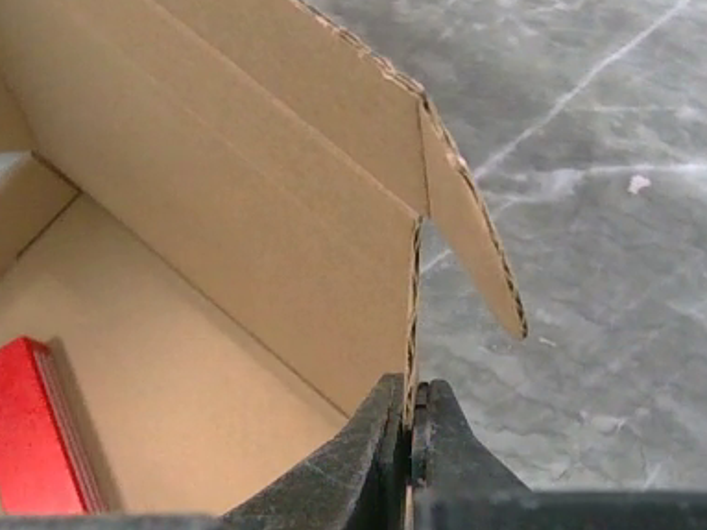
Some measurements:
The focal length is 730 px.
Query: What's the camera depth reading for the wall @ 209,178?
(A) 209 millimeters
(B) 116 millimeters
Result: A
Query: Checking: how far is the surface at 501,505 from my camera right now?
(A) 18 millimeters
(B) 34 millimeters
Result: B
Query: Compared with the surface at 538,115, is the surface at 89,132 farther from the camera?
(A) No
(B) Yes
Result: A
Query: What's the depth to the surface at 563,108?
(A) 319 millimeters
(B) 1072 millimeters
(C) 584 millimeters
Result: A
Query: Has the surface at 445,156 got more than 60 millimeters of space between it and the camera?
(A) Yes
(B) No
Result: A
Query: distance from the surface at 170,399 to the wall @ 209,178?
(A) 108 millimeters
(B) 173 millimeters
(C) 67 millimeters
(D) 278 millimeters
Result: A
